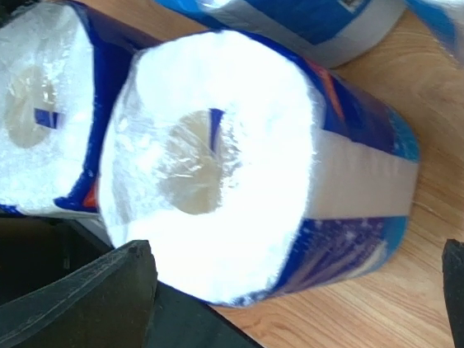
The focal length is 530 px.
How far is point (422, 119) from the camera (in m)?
0.273
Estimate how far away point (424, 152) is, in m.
0.272
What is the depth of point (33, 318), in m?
0.092
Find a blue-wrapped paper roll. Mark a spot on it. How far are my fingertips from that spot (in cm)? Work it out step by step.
Where the fingertips would meet: at (296, 257), depth ~ 14.9 cm
Blue-wrapped paper roll: at (53, 60), depth ~ 24.5 cm
Forward = object depth - fingertip depth = 24.5 - 14.9 = 9.6 cm
Right of the fingertips ~ -11.3 cm
Down from the fingertips ~ -8.0 cm
Total distance = sqrt(forward**2 + right**2 + down**2) = sqrt(9.6**2 + (-11.3)**2 + (-8.0)**2) = 16.8 cm
